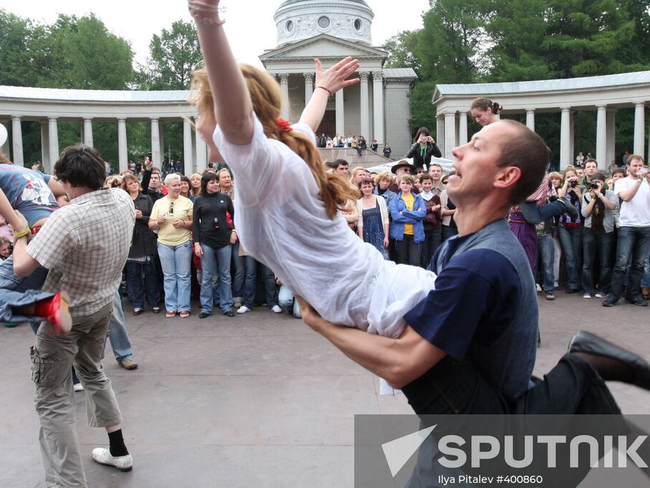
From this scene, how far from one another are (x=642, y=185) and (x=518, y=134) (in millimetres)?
8837

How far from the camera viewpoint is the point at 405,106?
2262 inches

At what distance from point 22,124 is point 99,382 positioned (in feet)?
201

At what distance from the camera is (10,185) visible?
4.51 meters

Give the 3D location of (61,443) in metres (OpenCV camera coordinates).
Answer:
(-1.60, 1.21, 3.78)

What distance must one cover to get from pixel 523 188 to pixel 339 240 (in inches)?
25.1

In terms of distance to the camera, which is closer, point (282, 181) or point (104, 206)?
point (282, 181)

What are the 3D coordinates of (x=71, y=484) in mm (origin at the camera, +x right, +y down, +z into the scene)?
(-1535, 1448, 3765)

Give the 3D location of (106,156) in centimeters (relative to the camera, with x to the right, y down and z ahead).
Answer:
(-2067, -830, 5806)

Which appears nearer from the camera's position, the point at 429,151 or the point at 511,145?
the point at 511,145

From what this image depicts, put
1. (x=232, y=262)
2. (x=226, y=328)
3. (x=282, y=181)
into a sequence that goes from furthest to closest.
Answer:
(x=232, y=262)
(x=226, y=328)
(x=282, y=181)

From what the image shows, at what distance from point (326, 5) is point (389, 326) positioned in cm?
6524

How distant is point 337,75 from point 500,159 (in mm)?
1330

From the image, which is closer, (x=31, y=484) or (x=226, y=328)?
(x=31, y=484)

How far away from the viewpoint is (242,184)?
193 cm

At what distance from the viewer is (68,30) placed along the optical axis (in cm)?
6464

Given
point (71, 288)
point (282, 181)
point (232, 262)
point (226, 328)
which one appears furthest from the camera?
point (232, 262)

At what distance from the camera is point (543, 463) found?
2.05 m

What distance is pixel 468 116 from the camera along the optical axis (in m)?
50.3

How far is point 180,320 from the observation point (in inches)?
361

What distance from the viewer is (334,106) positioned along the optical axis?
186 feet

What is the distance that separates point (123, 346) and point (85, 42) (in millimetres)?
62541

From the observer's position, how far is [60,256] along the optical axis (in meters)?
3.61
